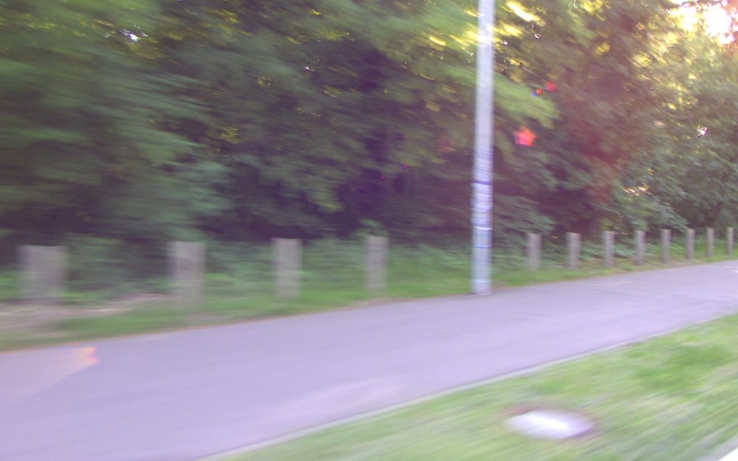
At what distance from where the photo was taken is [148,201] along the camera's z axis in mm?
9104

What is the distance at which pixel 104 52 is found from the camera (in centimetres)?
774

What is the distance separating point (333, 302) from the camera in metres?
8.91

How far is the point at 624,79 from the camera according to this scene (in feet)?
60.8

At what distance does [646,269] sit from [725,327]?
7.12 m

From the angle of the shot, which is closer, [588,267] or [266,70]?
[266,70]

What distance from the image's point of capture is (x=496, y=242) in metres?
18.2

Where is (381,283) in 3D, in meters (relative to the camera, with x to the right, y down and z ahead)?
(0.17, 0.77, 10.12)

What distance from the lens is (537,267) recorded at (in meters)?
14.3

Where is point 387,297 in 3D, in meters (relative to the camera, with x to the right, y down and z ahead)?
(0.25, 0.94, 9.64)

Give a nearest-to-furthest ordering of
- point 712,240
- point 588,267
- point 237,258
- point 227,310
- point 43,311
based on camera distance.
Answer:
point 43,311, point 227,310, point 237,258, point 588,267, point 712,240

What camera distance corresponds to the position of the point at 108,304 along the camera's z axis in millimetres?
8057

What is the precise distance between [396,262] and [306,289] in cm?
312

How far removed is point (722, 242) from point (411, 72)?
1713 centimetres

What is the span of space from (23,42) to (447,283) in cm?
728

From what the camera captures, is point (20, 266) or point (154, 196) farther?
point (154, 196)

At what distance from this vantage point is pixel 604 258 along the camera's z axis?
1756cm

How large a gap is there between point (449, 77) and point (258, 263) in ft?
15.6

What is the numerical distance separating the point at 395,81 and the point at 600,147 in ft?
29.2

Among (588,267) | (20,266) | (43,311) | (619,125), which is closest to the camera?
(43,311)

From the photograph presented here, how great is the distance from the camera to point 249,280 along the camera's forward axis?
10.6 meters

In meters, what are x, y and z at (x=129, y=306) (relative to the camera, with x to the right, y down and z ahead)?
(-2.92, 0.89, 7.75)

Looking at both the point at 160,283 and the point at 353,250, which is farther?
the point at 353,250
